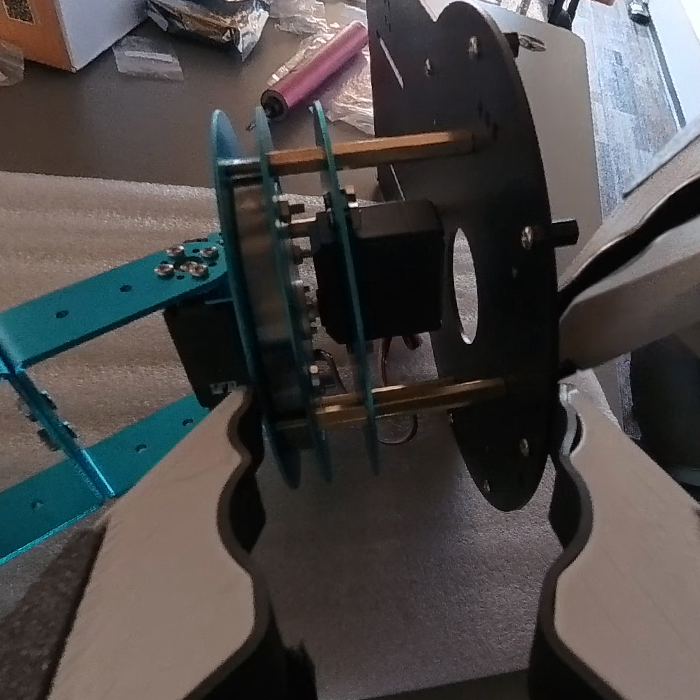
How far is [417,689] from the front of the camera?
174mm

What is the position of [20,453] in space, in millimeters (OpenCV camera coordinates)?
(-121, 42, 222)

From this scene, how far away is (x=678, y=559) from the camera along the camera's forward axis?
74 mm

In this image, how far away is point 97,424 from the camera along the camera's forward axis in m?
0.234

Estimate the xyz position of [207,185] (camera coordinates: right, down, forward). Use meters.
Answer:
(-0.079, -0.089, 0.358)

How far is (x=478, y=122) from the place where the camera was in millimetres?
158

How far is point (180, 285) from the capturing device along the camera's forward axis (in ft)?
0.550

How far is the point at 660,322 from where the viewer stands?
0.137 m

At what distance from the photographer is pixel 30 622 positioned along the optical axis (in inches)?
2.90

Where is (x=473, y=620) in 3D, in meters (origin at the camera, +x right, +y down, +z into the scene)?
(0.046, 0.102, 0.192)

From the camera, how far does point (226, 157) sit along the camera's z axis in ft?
0.543

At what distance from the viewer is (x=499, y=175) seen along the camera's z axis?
14.5 cm
